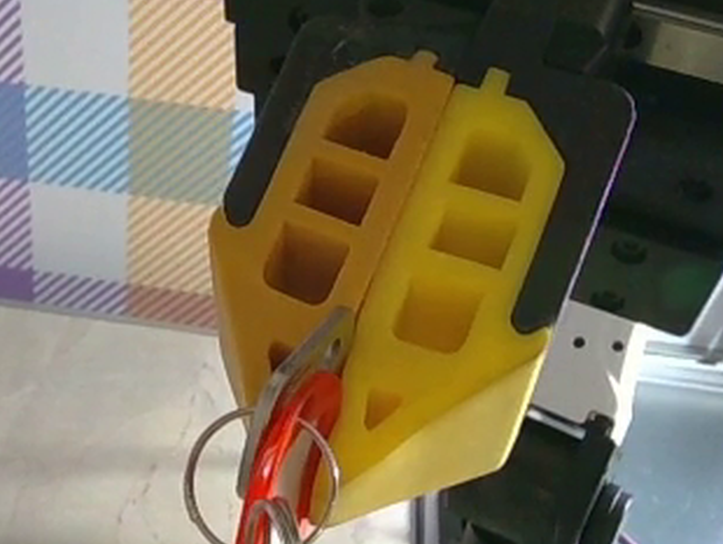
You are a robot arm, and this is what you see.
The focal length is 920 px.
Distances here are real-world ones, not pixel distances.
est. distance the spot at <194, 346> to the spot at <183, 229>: 0.12 m
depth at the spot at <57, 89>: 0.74 m
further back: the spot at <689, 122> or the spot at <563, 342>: The spot at <563, 342>
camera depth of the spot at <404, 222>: 0.13 m
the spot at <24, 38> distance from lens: 0.72 m
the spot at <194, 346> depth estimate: 0.73 m
